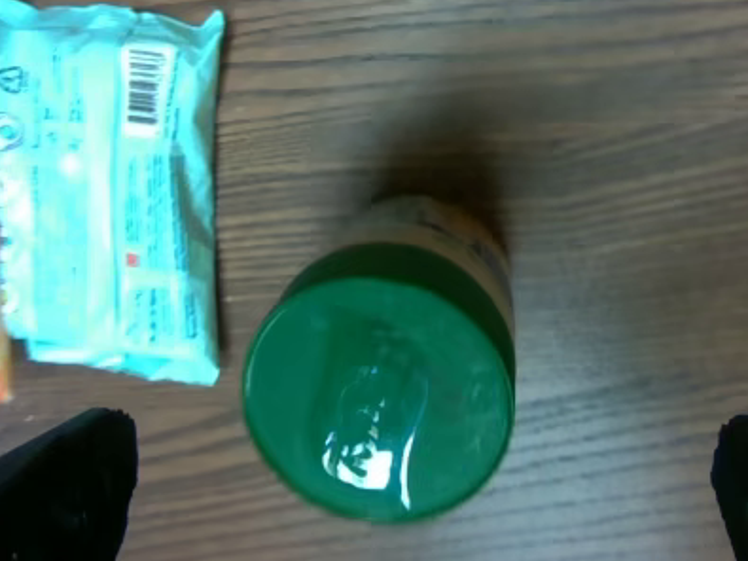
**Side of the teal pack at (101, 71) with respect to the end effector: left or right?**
Left

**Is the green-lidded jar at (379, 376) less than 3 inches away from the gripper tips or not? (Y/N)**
Y

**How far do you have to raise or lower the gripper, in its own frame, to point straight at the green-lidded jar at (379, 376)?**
0.8 inches down

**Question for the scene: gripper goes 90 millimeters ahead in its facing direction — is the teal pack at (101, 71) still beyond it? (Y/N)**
Y

